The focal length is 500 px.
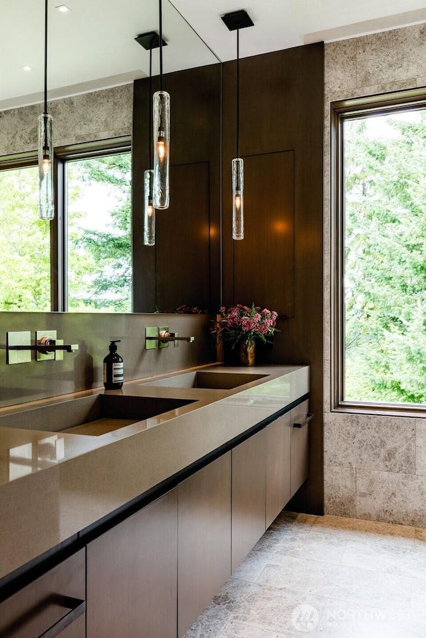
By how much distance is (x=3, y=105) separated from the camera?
1.50 metres

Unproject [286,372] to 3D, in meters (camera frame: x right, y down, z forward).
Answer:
(0.38, 0.28, 2.58)

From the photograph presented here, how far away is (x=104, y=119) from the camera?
207 centimetres

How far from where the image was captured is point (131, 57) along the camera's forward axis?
2.27 m

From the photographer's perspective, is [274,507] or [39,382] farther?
[274,507]

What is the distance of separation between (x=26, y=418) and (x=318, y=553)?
5.71 ft

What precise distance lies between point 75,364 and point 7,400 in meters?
0.34

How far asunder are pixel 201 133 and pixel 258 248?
0.78 metres

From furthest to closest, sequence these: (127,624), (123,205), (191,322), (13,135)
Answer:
1. (191,322)
2. (123,205)
3. (13,135)
4. (127,624)

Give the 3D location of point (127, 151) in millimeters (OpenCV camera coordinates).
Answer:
(-382, -751, 2237)

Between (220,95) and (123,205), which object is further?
(220,95)

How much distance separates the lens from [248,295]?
317 centimetres

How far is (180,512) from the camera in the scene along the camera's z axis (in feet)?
4.75

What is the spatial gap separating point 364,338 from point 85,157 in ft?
6.47

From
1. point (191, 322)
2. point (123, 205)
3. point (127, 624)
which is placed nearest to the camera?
point (127, 624)

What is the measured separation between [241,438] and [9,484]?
4.07 ft

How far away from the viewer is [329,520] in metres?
2.94

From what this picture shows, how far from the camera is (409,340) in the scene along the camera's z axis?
297 centimetres

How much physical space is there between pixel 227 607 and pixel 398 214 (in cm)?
230

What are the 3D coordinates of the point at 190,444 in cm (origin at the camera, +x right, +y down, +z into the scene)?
(-7, 37, 148)

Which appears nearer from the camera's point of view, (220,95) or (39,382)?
(39,382)

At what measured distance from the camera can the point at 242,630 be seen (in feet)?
6.20

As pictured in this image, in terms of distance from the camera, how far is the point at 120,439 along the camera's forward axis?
114 centimetres
